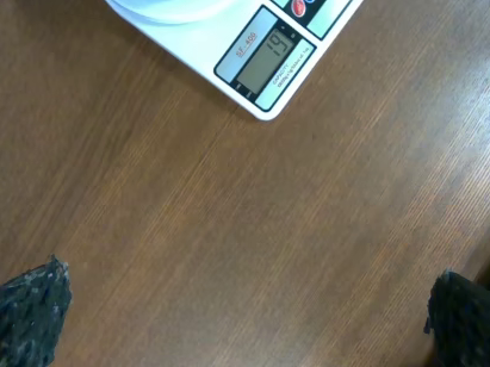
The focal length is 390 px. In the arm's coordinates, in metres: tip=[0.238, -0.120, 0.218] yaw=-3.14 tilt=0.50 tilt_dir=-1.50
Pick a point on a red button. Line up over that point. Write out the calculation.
Red button: pixel (298, 4)
Going straight down, the gripper lands at: (263, 206)
Error right in the picture ≈ 0.025 m
Error up in the picture ≈ 0.164 m
Picture right, in the arm's axes = (cos(yaw), sin(yaw)) = (cos(-3.14), sin(-3.14)) = (-1.000, -0.002)
Picture up, in the arm's axes = (-sin(yaw), cos(yaw)) = (0.002, -1.000)
Move = error right × picture right + error up × picture up = 0.025 × (-1.000, -0.002) + 0.164 × (0.002, -1.000) = (-0.025, -0.164) m
New position = tip + move = (0.238, -0.120) + (-0.025, -0.164) = (0.213, -0.284) m
Length of the move = √((-0.025)² + (-0.164)²) = 0.166 m
Already lined up (within 0.02 m)? 0.166 ≥ 0.02, so no
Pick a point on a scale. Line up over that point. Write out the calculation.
Scale: pixel (250, 28)
Going straight down, the gripper lands at: (263, 206)
Error right in the picture ≈ -0.012 m
Error up in the picture ≈ 0.143 m
Picture right, in the arm's axes = (cos(yaw), sin(yaw)) = (cos(-3.14), sin(-3.14)) = (-1.000, -0.002)
Picture up, in the arm's axes = (-sin(yaw), cos(yaw)) = (0.002, -1.000)
Move = error right × picture right + error up × picture up = -0.012 × (-1.000, -0.002) + 0.143 × (0.002, -1.000) = (0.012, -0.143) m
New position = tip + move = (0.238, -0.120) + (0.012, -0.143) = (0.250, -0.263) m
Length of the move = √(0.012² + (-0.143)²) = 0.144 m
Already lined up (within 0.02 m)? 0.144 ≥ 0.02, so no
